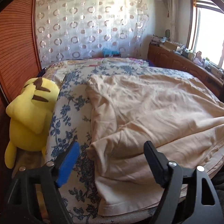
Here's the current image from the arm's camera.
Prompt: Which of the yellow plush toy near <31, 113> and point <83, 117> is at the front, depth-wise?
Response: Point <83, 117> is nearer.

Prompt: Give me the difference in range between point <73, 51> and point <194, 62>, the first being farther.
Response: 56.9 cm farther.

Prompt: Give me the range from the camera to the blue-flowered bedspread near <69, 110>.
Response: That's 21.9 cm.

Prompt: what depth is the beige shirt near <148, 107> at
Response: 21.8 cm, roughly.

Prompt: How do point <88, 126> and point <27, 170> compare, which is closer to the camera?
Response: Point <27, 170>, I think.

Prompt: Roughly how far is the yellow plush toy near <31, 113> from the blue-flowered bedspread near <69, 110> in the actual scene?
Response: ~19.8 cm

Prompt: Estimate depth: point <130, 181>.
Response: I'd say 11.4 cm.

